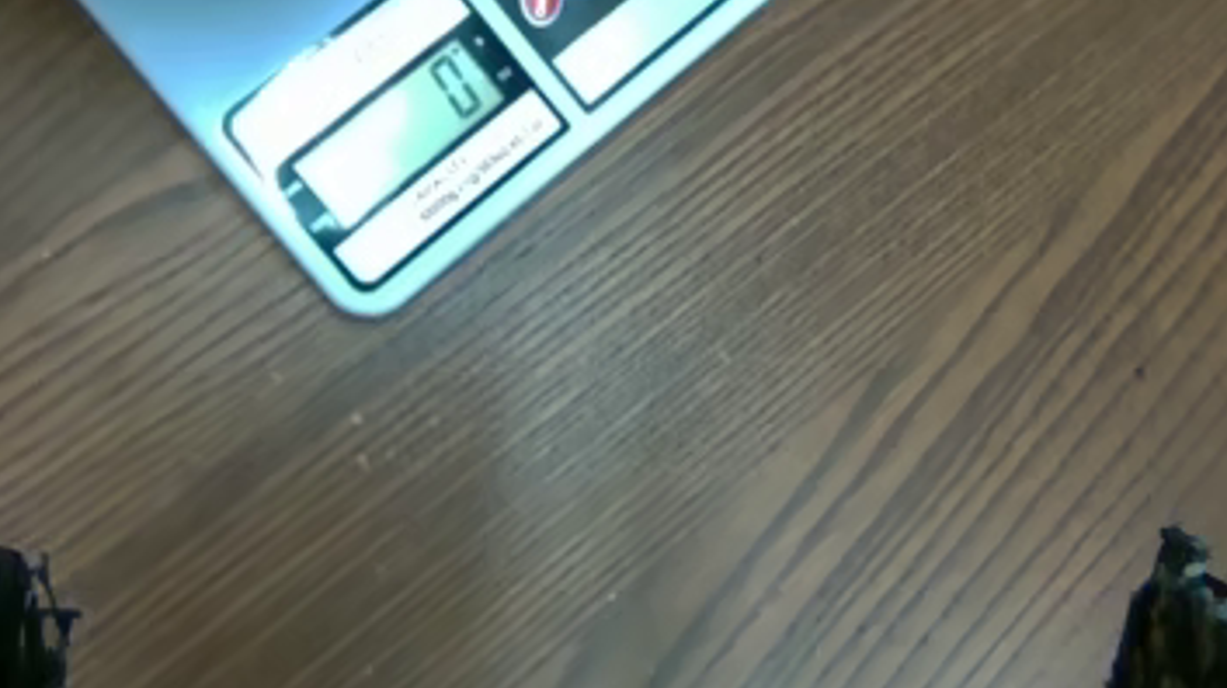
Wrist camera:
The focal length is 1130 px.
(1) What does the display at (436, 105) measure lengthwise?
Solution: 2.0 inches.
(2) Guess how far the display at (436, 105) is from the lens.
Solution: 11.2 inches.
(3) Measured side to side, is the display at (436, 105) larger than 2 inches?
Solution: No.
